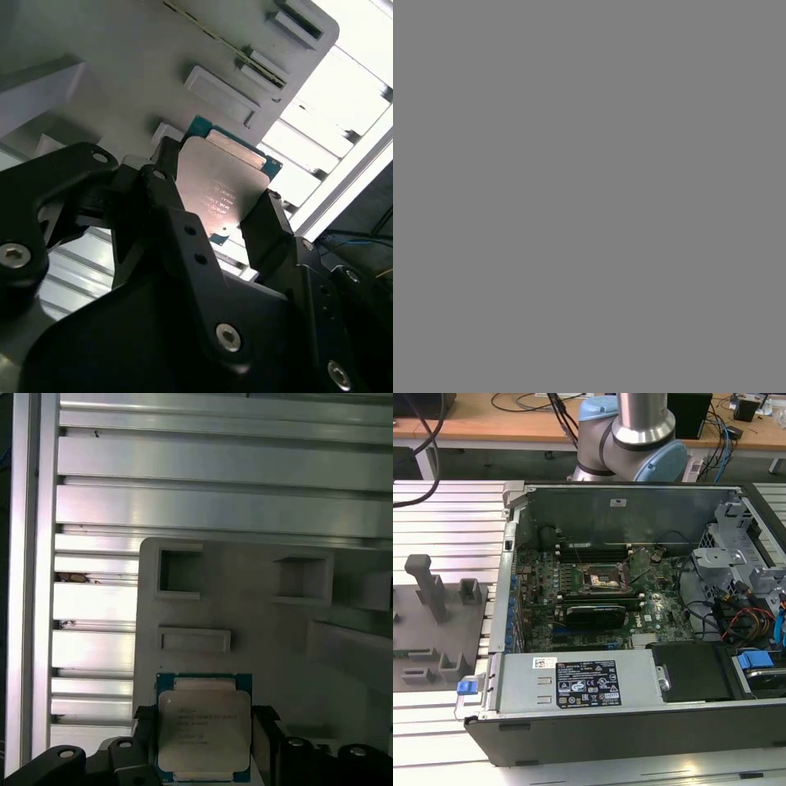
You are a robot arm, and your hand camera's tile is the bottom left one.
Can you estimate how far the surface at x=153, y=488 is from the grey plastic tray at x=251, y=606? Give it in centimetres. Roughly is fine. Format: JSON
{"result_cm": 13}
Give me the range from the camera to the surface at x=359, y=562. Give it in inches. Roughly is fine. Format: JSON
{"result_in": 11}
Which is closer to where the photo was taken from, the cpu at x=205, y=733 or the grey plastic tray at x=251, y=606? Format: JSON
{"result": "cpu"}
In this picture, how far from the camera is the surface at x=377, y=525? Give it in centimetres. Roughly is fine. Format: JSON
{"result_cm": 28}
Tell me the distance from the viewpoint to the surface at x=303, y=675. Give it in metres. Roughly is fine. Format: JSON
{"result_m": 0.27}
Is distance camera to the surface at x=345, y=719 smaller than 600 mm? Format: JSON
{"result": true}
